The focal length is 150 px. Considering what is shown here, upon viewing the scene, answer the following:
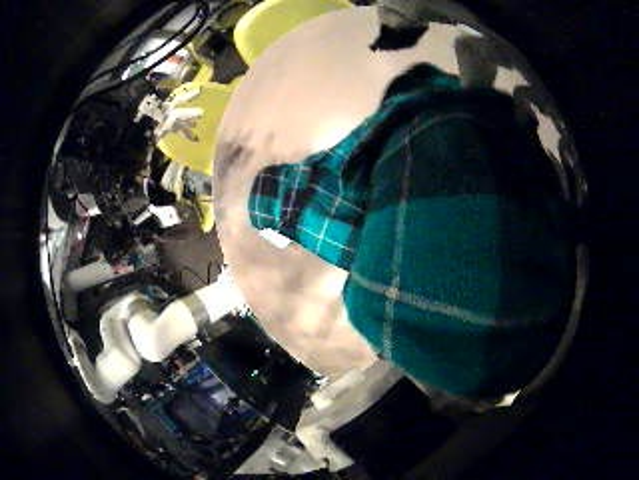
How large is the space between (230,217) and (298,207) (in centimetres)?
19.9

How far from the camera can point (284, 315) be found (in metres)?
0.263

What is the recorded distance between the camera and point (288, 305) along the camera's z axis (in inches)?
9.95

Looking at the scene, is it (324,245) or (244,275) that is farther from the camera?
(244,275)

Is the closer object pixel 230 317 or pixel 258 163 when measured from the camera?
pixel 258 163

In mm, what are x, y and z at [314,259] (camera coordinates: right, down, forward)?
(1, 33, 213)

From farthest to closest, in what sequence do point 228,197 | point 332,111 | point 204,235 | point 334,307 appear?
1. point 204,235
2. point 228,197
3. point 334,307
4. point 332,111

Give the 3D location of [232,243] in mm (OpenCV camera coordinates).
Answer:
(-167, 14, 286)

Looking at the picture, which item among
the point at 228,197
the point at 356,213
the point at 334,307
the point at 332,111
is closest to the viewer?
the point at 356,213

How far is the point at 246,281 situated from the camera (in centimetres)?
28.9

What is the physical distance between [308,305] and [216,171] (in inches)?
12.81

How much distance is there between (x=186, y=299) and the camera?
0.278 metres

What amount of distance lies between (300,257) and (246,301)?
19.4cm

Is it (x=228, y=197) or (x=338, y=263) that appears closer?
(x=338, y=263)

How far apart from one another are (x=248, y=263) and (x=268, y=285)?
0.192ft

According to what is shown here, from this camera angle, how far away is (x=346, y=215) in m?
0.132

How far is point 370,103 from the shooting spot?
0.132 meters

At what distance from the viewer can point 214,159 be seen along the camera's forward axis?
0.892 ft

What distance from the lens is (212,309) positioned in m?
0.308

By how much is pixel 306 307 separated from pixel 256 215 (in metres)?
0.169

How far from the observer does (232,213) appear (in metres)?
0.269

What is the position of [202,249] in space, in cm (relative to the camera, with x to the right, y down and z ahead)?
(-149.0, 17.3, 172.7)

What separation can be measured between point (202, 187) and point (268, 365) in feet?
4.304
